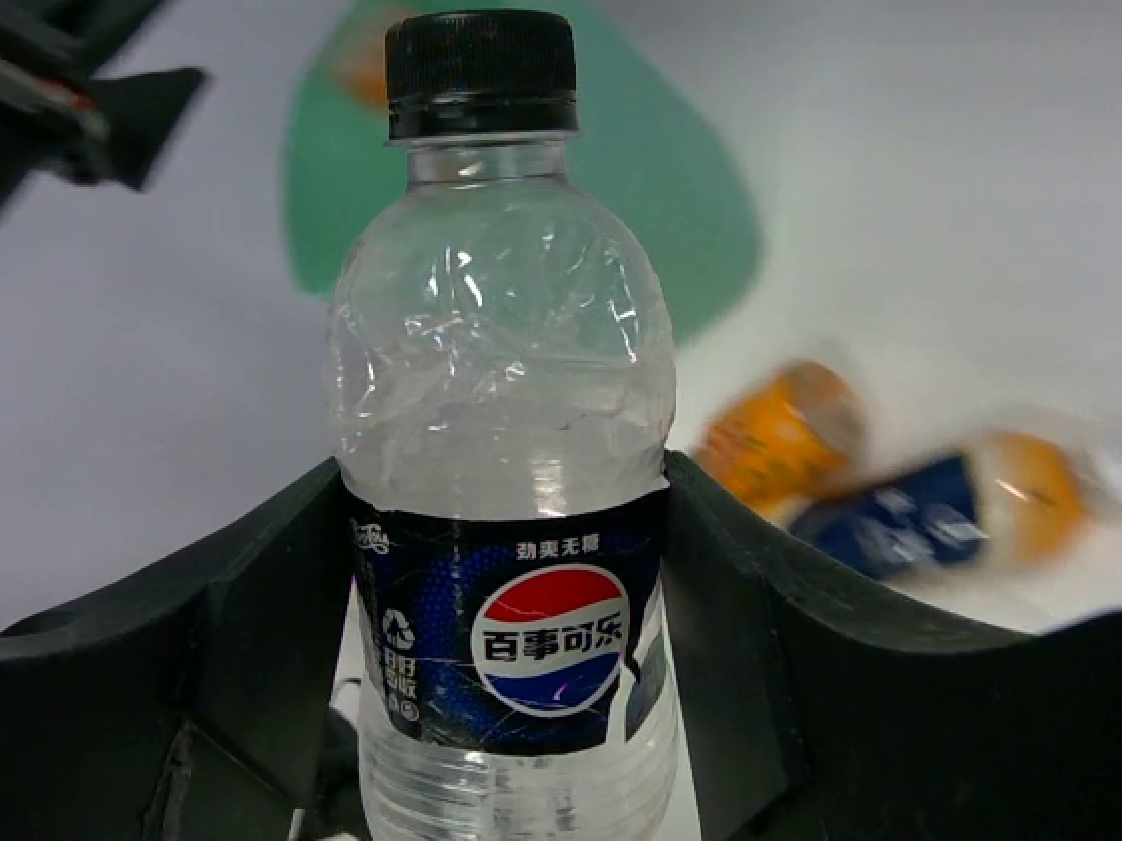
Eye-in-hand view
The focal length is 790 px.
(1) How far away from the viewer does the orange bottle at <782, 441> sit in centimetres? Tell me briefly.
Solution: Depth: 42.4 cm.
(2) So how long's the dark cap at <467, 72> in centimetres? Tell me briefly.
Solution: Approximately 2.9 cm.
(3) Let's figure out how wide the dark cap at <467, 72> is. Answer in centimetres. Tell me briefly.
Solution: Maybe 1.7 cm.
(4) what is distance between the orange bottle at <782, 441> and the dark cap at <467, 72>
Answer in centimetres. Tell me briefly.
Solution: About 35.2 cm.
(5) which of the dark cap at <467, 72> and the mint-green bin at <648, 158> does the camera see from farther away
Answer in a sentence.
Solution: The mint-green bin is further.
